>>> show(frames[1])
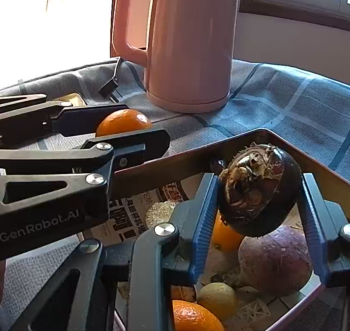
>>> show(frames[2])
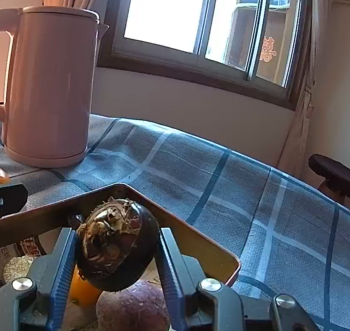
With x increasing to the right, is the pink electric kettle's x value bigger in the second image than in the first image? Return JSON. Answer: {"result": "no"}
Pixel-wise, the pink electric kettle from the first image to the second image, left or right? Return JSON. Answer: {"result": "left"}
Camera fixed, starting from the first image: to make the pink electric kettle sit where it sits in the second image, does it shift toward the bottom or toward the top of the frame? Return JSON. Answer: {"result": "toward the bottom"}
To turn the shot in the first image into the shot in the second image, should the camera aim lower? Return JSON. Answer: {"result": "no"}
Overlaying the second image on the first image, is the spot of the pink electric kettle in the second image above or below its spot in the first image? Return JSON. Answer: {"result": "below"}
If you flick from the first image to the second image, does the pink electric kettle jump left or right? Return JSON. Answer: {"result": "left"}
